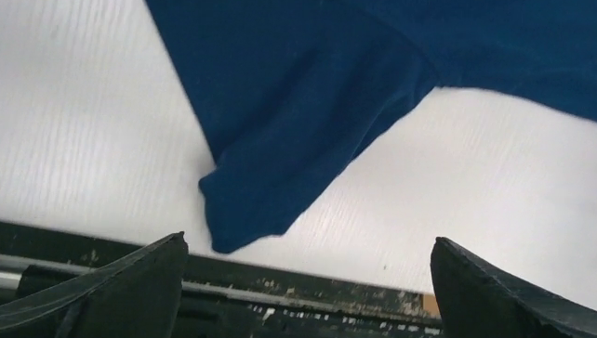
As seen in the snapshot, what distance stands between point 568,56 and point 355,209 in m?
0.218

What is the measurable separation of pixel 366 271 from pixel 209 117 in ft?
0.583

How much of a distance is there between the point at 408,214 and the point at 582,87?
189 millimetres

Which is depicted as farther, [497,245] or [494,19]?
[497,245]

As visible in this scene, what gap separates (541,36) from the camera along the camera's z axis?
0.985ft

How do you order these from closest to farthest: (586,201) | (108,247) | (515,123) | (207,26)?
(207,26), (108,247), (515,123), (586,201)

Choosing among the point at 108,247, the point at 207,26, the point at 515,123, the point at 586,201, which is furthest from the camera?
the point at 586,201

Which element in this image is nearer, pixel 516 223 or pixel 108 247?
pixel 108 247

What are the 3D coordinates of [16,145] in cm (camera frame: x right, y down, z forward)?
(-16.2, -1.3, 24.3)

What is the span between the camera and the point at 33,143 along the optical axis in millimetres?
244

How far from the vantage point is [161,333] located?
12.5 centimetres

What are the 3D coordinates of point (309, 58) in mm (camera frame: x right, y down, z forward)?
(8, -72, 265)

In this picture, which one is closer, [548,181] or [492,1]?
[492,1]

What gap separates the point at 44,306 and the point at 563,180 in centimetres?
40.4

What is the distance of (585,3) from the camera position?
301 mm

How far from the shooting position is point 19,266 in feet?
0.906

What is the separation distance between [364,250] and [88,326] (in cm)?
25.6

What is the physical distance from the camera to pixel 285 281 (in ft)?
1.044

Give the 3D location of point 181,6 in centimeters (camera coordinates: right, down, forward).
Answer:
(-6.7, -9.4, 24.0)

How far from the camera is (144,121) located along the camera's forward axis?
255mm

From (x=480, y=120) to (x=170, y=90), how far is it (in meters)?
0.233

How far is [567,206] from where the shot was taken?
1.198 ft

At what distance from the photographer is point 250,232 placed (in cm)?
28.5
